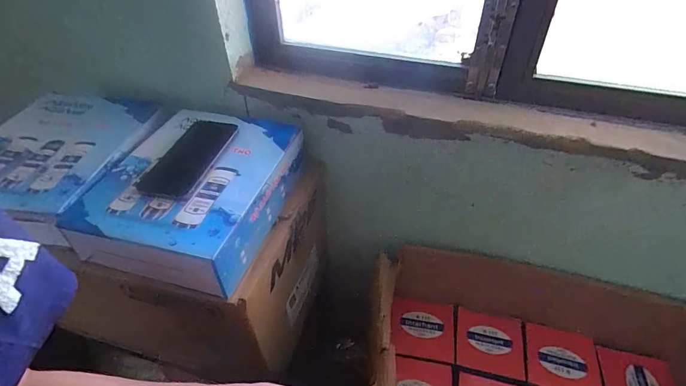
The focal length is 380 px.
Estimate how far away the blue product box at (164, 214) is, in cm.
54.0
